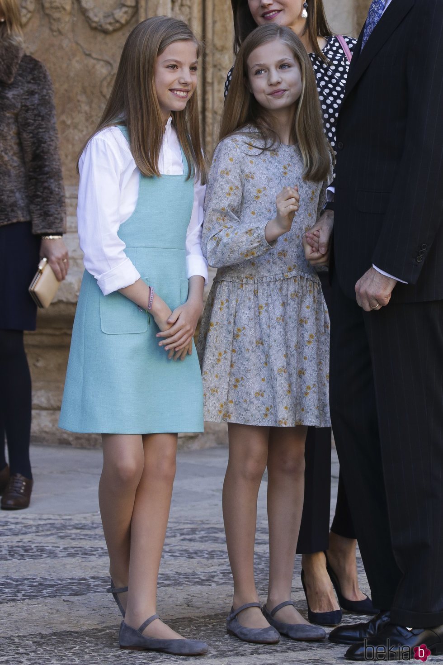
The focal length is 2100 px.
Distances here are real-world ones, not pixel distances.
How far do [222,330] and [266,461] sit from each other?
0.41 metres

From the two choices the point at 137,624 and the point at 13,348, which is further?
the point at 13,348

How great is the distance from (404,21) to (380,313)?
0.70m

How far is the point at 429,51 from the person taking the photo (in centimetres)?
477

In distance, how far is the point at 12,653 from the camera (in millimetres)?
4910

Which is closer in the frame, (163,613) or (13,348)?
(163,613)

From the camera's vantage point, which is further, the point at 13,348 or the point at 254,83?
the point at 13,348

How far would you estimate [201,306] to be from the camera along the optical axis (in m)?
5.59

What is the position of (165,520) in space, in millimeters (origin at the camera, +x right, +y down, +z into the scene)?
(-143, 479, 5367)

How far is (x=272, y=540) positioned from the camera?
5727 millimetres

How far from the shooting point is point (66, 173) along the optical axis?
12156mm

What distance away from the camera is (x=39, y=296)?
8.48m

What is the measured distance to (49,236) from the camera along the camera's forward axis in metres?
8.69

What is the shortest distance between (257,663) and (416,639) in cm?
38

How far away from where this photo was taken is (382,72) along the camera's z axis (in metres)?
5.02

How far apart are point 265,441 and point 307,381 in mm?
202

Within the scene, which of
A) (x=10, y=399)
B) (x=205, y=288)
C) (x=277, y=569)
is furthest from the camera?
(x=205, y=288)

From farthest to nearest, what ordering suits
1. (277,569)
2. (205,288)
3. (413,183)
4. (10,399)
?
(205,288)
(10,399)
(277,569)
(413,183)

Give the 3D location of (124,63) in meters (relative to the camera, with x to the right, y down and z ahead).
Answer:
(-0.25, -0.71, 5.52)

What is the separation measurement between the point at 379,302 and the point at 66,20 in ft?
24.4

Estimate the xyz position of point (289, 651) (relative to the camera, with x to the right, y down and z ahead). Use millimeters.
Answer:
(167, 789, 5207)

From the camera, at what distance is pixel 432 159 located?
4.79m

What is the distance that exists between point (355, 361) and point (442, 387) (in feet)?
0.94
